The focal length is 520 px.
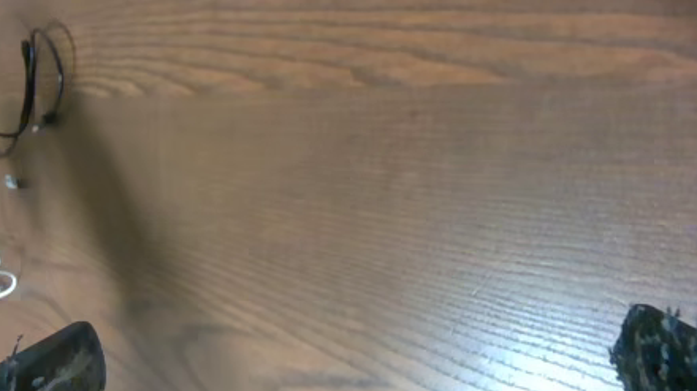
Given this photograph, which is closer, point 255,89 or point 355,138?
point 355,138

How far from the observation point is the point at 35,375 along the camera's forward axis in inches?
3.04

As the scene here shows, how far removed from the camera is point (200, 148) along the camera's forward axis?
16.56 inches

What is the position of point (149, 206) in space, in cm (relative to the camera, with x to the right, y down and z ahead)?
(-18.0, 1.0, 46.5)

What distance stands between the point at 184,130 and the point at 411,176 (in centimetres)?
22.4

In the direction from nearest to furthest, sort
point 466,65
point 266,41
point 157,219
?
1. point 466,65
2. point 266,41
3. point 157,219

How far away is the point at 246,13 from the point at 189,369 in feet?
0.961

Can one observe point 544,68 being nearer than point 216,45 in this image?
Yes

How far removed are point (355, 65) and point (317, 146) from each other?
0.195ft

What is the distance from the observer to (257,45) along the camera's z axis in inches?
14.95

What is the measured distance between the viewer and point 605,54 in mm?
239

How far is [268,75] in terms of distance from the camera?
37.3 centimetres

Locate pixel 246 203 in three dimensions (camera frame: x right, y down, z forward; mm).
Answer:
(-77, 6, 388)

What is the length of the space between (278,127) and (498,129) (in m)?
0.162

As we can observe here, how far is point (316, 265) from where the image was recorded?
13.65 inches

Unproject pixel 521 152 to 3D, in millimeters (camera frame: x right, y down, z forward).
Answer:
(89, -22, 263)

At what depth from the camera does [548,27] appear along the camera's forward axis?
0.254 meters

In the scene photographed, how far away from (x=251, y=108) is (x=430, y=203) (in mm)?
165

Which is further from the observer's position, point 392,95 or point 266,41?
point 266,41

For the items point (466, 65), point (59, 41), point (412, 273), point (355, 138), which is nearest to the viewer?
point (466, 65)

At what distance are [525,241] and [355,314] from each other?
0.119 metres

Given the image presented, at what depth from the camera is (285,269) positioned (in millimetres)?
364

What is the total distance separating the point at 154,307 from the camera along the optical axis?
1.515 ft
